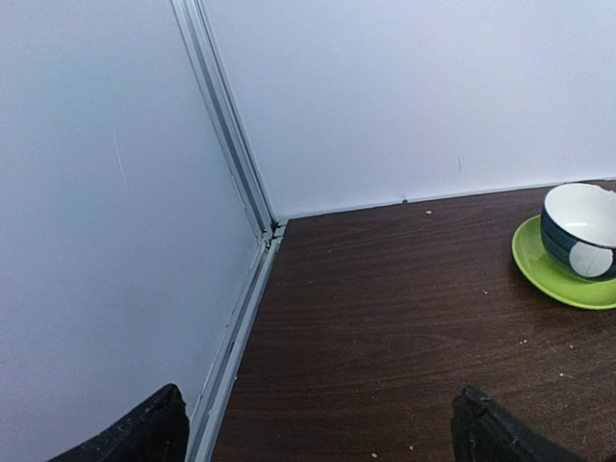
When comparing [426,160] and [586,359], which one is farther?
[426,160]

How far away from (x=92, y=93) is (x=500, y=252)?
419 millimetres

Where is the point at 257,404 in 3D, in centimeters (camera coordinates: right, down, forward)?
(-4.9, 13.5, 24.2)

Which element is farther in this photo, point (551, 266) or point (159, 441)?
point (551, 266)

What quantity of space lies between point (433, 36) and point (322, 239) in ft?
1.00

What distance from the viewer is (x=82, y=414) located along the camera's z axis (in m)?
0.15

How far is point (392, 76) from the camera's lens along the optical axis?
0.38 metres

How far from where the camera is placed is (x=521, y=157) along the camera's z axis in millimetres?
406

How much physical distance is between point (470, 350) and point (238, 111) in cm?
40.9

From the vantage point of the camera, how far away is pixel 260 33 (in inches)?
14.21

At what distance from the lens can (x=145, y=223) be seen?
257mm

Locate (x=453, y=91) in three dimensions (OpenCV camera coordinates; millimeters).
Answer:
(184, -199, 375)

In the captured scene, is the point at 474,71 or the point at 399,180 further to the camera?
the point at 399,180

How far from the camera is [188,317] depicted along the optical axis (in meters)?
0.29

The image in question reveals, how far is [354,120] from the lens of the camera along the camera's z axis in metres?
0.42

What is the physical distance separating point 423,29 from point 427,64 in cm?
4.7

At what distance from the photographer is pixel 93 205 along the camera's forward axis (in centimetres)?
20.0
